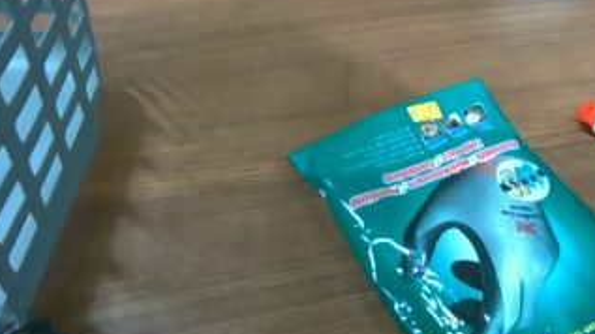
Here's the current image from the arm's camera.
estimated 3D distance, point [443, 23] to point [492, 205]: 0.19 meters
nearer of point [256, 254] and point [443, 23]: Point [256, 254]
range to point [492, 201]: 0.33 meters
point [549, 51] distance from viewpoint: 0.43 meters
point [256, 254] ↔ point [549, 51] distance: 0.27 meters
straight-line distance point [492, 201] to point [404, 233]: 0.06 meters
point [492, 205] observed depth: 0.33 meters
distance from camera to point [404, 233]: 0.32 meters
